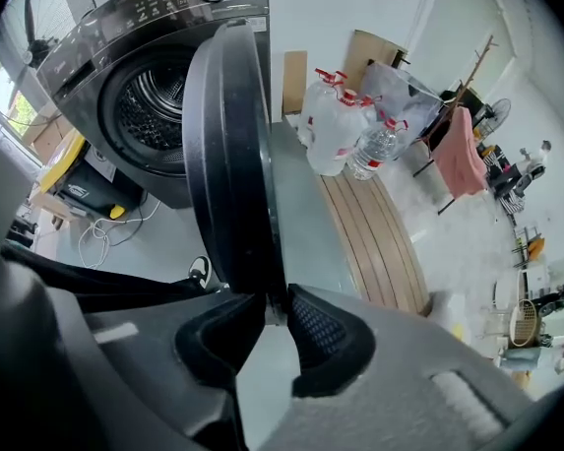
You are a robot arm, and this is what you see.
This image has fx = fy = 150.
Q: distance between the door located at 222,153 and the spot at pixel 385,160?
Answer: Roughly 1159 mm
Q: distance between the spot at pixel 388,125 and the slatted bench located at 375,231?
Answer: Roughly 673 mm
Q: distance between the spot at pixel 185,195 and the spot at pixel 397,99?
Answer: Roughly 1465 mm
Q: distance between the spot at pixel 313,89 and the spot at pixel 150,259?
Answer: Roughly 1342 mm
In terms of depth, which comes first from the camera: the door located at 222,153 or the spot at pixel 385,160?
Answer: The door located at 222,153
